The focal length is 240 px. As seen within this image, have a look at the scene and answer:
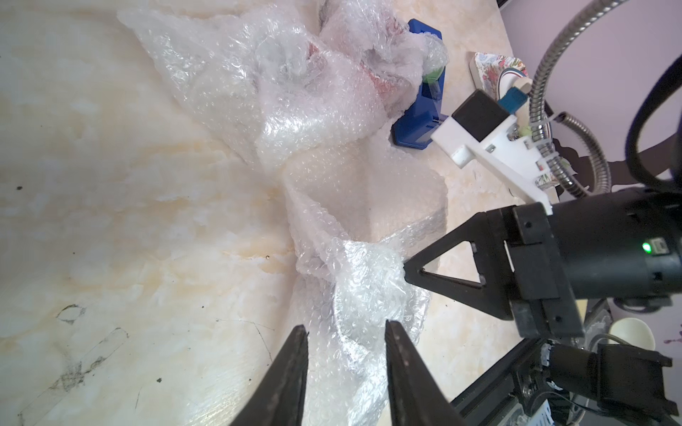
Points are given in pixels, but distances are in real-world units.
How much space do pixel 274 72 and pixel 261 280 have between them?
18.0 centimetres

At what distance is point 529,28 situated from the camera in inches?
23.51

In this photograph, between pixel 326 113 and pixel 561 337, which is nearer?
pixel 561 337

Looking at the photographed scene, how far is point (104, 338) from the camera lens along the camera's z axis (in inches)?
7.12

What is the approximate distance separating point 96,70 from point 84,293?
7.03 inches

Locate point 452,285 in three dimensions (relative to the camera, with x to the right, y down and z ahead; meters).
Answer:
(0.080, 0.054, 0.174)

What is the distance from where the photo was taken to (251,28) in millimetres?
189

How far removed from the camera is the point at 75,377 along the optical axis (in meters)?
0.17

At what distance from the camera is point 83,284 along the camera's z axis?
0.595 ft

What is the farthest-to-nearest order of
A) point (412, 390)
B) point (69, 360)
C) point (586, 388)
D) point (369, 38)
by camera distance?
point (586, 388) → point (369, 38) → point (69, 360) → point (412, 390)

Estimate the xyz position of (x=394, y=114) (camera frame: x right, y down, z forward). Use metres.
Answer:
(0.061, -0.102, 0.282)

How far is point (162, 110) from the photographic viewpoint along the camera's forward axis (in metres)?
0.23

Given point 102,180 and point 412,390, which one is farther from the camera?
point 102,180

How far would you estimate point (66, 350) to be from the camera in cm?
17.1

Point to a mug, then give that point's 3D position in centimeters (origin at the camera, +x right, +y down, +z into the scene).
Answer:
(378, 80), at (3.7, -12.2, 24.5)

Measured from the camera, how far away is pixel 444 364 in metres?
0.32

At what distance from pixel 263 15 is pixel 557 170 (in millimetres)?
238

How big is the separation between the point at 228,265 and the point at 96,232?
101mm
